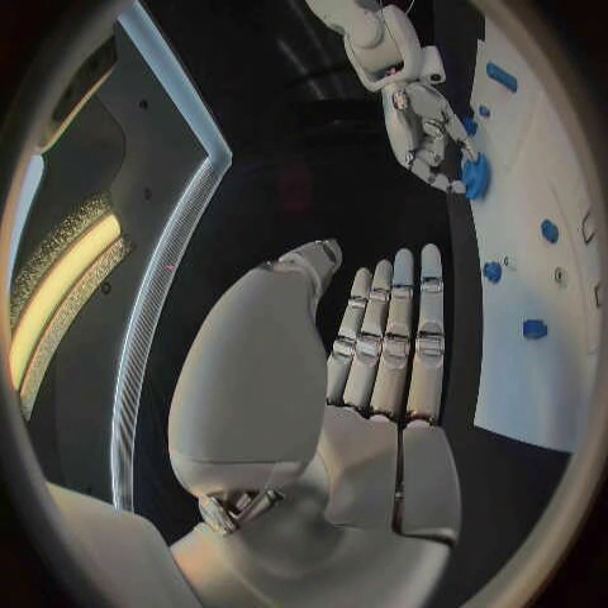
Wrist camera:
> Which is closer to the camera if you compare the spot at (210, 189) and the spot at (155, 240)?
Going with the spot at (155, 240).
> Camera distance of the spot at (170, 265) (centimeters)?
About 97.3 centimeters.
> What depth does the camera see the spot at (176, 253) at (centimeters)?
Its depth is about 100.1 centimeters.
